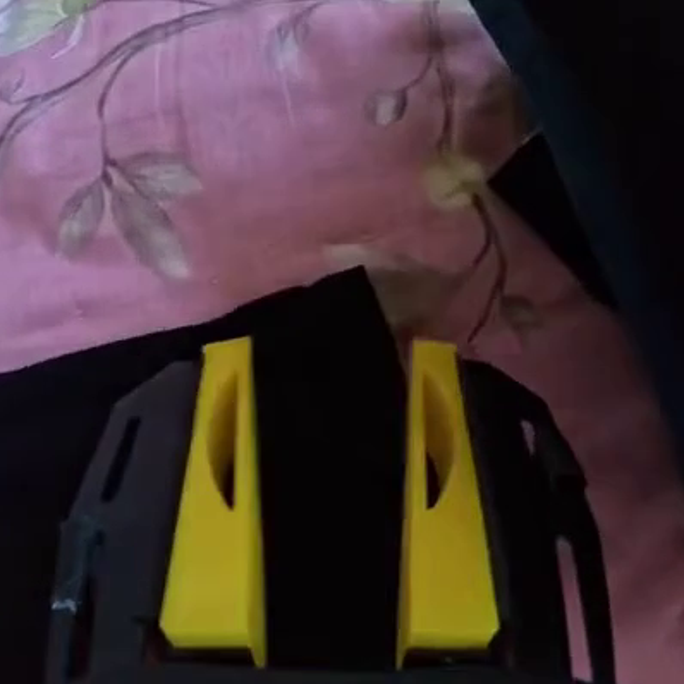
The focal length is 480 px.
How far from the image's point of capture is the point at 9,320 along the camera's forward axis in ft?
0.604

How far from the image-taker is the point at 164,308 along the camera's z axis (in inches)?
7.11

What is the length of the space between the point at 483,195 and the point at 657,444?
0.123 meters

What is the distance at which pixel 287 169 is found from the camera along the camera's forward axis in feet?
0.600

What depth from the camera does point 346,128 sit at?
0.185 metres

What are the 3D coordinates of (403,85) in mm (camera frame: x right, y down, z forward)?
(26, -109, 188)

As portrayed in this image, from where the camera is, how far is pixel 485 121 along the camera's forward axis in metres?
0.188

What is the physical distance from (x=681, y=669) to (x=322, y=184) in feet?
0.868

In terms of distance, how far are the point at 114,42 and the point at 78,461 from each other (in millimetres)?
191

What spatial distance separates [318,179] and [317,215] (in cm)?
1.5

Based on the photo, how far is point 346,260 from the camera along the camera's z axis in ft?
0.590

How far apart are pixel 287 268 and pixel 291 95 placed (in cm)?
7.5

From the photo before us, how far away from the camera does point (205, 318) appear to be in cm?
17.9

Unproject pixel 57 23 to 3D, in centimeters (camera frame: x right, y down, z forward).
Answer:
(-14.7, -16.6, 19.3)

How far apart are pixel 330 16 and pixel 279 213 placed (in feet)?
0.326

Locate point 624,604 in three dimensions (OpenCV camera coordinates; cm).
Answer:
(11.6, 10.6, 16.0)

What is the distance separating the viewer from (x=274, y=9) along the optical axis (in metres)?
0.189

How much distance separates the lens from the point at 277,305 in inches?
6.96
